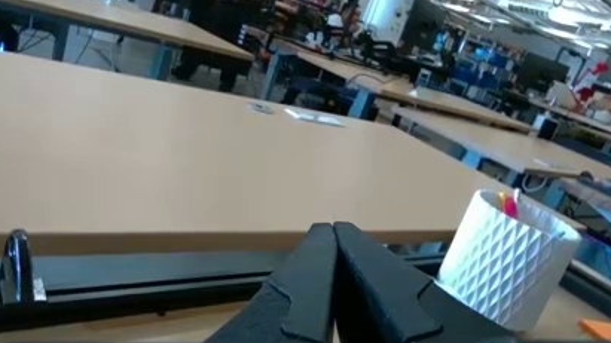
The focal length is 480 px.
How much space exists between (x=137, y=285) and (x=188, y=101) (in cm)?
78.1

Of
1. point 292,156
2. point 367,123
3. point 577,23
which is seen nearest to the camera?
point 292,156

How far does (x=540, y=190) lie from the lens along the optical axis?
237.6cm

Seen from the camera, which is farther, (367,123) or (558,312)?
(367,123)

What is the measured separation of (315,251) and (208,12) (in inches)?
169.93

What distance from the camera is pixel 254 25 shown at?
3875 millimetres

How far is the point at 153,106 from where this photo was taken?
3.143 ft

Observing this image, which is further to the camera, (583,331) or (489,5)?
(489,5)

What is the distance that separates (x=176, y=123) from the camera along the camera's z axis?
2.955 ft

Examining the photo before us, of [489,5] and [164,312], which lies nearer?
[164,312]

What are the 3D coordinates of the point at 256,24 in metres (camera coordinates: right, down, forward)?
(-0.404, -1.200, 3.896)

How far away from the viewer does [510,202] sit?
54.3cm

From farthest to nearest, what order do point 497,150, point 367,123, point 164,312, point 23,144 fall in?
point 497,150, point 367,123, point 23,144, point 164,312

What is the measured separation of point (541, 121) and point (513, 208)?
10.629 feet

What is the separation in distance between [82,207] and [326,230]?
0.477 metres

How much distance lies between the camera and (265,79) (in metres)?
3.637

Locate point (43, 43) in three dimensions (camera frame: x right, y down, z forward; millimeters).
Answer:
(-1661, -810, 2977)

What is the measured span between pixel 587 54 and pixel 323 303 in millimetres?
6223

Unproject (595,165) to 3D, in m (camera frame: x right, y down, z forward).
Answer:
(1.571, -0.032, 2.641)

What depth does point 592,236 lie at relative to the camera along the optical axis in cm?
212.6

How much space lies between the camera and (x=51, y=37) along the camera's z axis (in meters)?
2.975

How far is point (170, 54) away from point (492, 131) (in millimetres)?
1834

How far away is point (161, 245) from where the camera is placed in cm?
52.0
